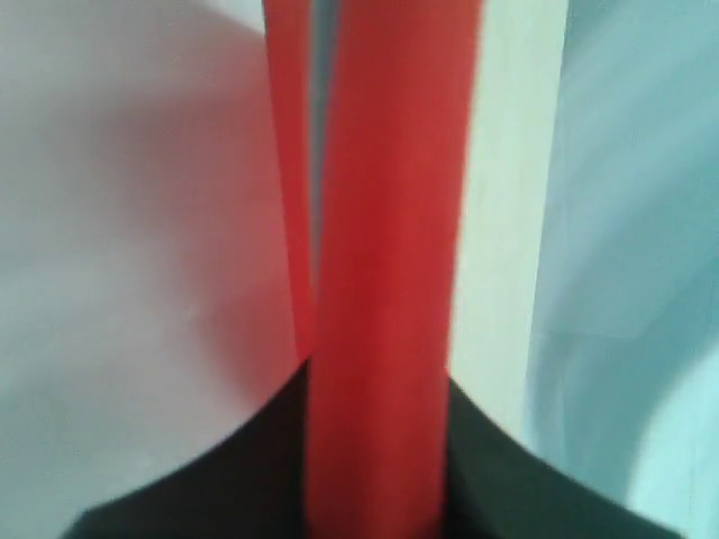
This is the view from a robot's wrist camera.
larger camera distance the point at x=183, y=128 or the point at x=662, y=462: the point at x=662, y=462
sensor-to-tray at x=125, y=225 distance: 0.13 m
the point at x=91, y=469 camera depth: 0.14 m
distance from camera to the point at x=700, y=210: 0.79 m
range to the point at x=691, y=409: 0.85 m
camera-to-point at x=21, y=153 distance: 0.11 m
